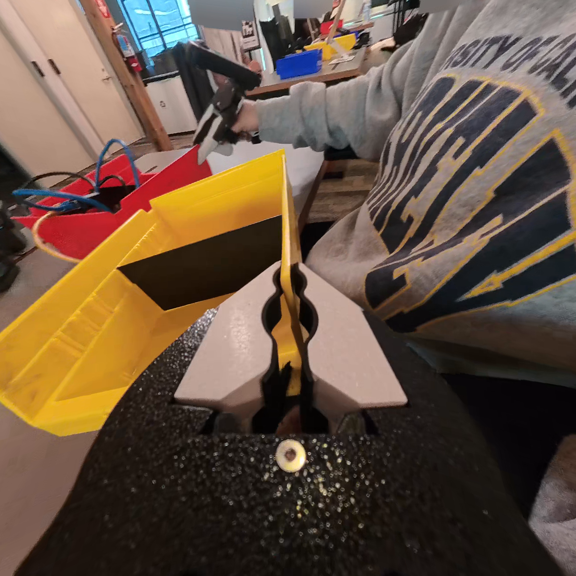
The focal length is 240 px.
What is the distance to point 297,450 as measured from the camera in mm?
52

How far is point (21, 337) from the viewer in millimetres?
170

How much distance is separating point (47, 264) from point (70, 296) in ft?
1.32

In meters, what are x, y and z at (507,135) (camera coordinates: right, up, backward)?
(0.136, 0.094, -0.149)

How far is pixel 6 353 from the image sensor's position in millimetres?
161

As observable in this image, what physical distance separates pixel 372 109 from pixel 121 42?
390.6 cm

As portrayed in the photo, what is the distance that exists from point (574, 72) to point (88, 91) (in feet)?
18.27

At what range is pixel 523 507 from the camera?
5.33 inches

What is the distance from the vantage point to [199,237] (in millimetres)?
389

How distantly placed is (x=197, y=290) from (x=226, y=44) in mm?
2558

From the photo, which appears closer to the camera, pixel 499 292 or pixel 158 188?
pixel 499 292

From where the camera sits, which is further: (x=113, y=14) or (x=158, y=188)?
(x=113, y=14)

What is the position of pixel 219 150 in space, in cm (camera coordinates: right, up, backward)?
(-14.2, 28.6, -50.2)

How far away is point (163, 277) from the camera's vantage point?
0.27 metres

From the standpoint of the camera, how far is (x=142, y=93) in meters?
3.06

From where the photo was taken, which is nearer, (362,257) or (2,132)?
(362,257)

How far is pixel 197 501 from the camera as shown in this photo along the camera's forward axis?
43 millimetres

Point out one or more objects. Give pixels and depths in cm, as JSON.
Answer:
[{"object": "yellow bin", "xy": [93, 311], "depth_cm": 22.2}, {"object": "black divider", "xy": [202, 268], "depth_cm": 26.5}, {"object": "grey sweatshirt", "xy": [452, 218], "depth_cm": 17.8}, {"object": "red bin", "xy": [81, 230], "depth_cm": 38.8}]
